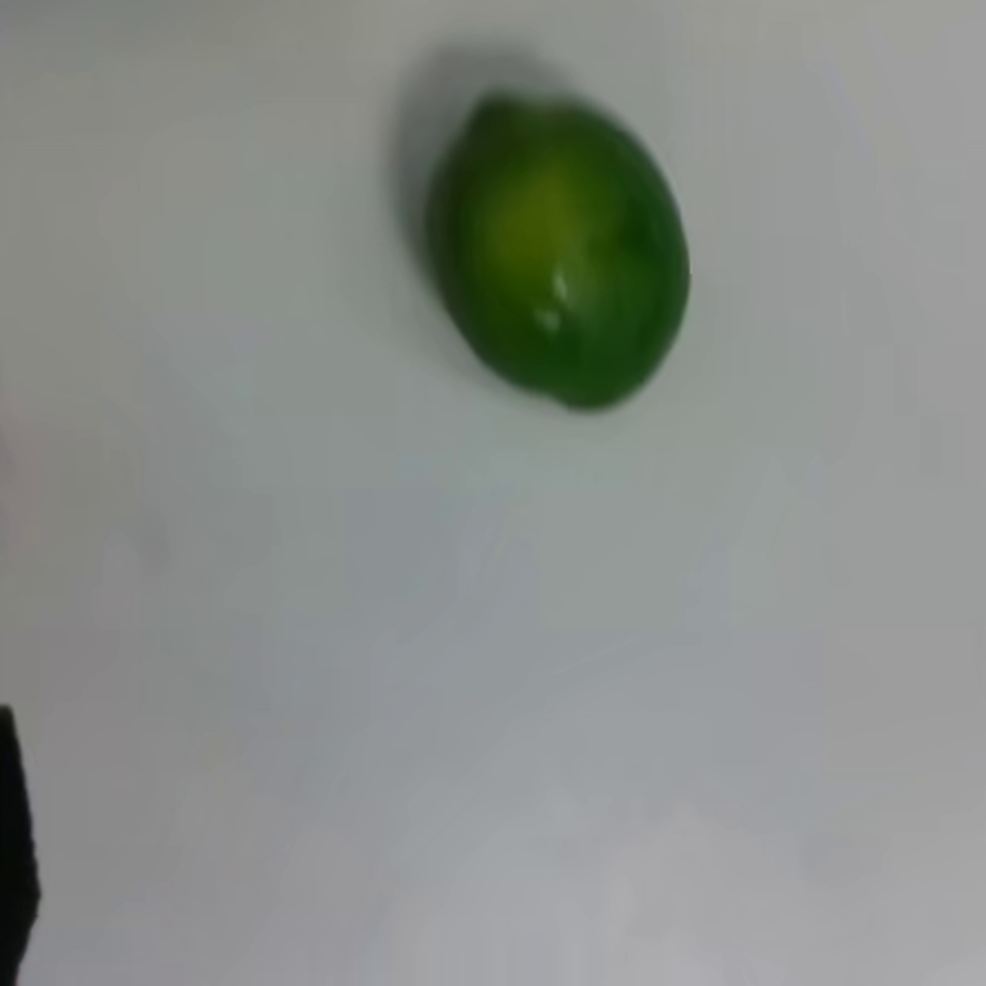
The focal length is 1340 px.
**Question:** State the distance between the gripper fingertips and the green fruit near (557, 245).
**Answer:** 21.9cm

